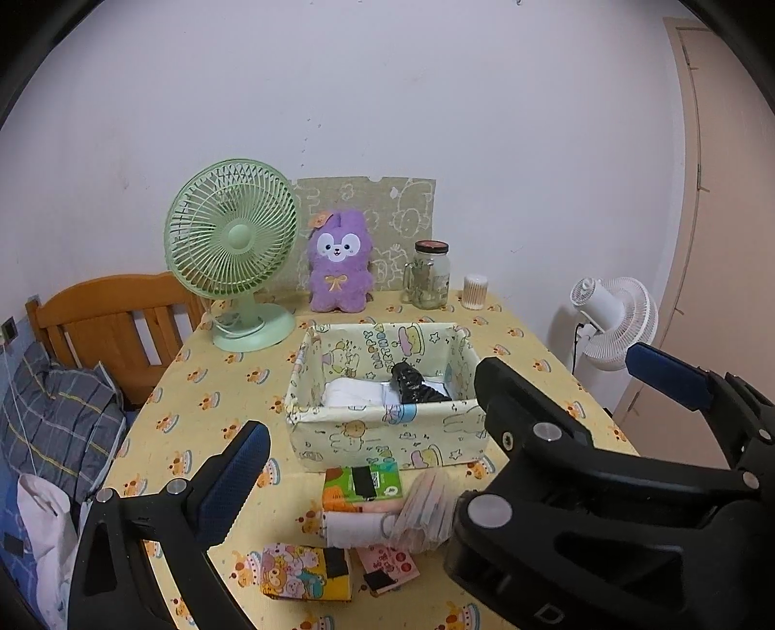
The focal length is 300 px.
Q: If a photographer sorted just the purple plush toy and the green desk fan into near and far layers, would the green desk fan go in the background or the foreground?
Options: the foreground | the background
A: the foreground
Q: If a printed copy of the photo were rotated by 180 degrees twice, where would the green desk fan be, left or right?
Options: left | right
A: left
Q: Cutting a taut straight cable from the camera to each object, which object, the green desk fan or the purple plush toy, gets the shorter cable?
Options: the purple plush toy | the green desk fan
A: the green desk fan
